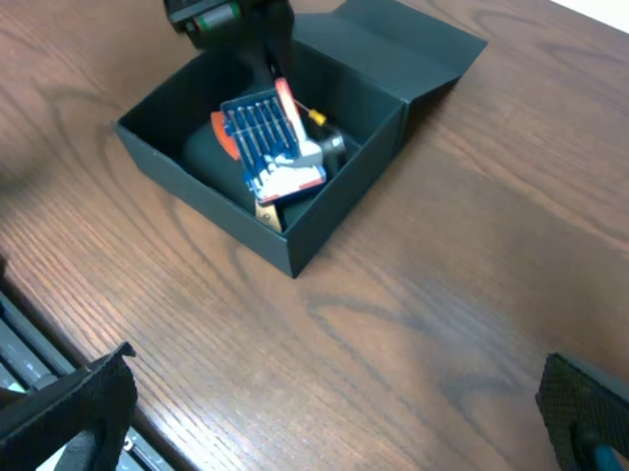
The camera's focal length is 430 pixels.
Comparing pixel <76, 52> with pixel <414, 408>, the object at greater depth is pixel <76, 52>.
The scene depth at pixel <313, 412> is 0.338 m.
Weighing pixel <20, 288> against pixel <574, 444> for camera distance, the nearer is pixel <574, 444>.
The distance from pixel <76, 52> to pixel <574, 444> is 0.638 m.
Relative to the camera, pixel <85, 147> sits at a depth of 0.470 m.
The camera sees pixel <476, 301> at a depth of 0.379 m.
